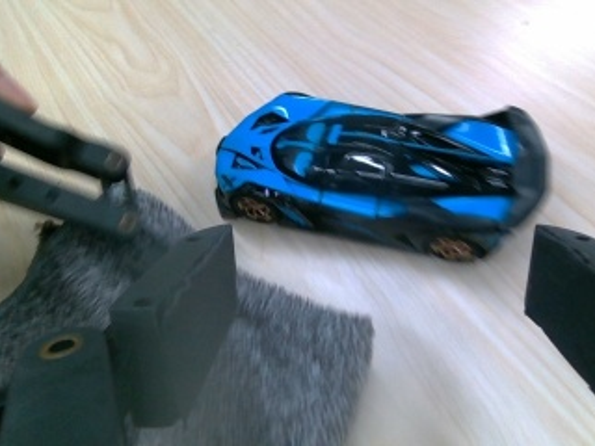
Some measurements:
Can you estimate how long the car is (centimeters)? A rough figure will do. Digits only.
14

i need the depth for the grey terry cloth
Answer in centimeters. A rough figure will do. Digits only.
15

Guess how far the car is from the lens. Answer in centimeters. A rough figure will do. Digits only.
17

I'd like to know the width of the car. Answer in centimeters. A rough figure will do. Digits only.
6

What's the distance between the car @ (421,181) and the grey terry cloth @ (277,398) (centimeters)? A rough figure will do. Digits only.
10

